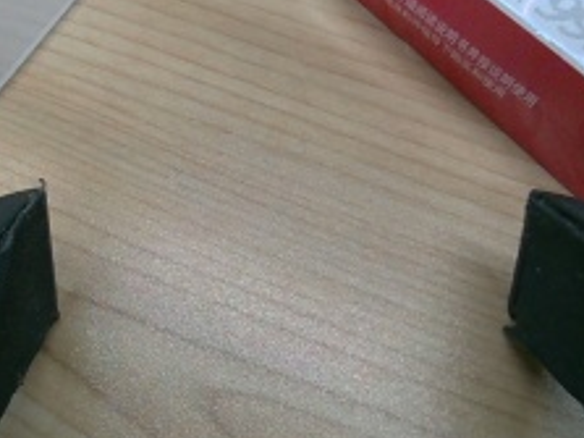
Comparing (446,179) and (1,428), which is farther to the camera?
(446,179)

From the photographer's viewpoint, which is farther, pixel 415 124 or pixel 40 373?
pixel 415 124

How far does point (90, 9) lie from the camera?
12.9 centimetres

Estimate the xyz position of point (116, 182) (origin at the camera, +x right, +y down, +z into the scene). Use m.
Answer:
(-0.035, -0.007, 0.111)

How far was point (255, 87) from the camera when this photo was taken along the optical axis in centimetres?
12.4

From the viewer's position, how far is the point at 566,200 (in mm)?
85

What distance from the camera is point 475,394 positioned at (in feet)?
0.33

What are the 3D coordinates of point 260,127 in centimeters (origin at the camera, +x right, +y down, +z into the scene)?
(-0.7, -1.9, 11.9)

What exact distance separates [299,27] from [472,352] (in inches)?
3.11

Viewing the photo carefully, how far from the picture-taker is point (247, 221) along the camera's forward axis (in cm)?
11.0

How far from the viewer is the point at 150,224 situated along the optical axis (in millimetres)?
108

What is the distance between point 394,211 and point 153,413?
0.191 ft

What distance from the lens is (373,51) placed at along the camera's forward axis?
0.429ft

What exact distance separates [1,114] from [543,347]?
110 millimetres

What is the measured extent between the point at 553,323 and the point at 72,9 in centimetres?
11.8

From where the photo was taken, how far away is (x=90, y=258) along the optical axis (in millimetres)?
104
